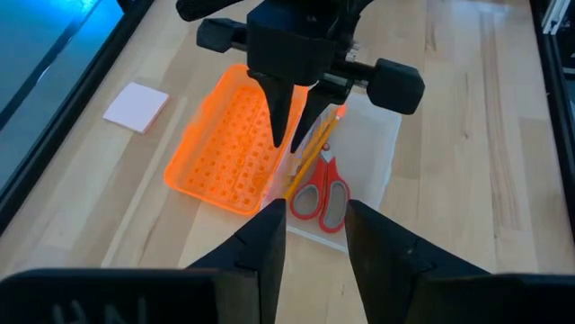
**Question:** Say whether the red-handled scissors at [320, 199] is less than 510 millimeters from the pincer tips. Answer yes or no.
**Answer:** yes

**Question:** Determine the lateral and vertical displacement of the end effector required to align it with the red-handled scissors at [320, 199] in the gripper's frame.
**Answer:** right by 29 millimeters, down by 117 millimeters

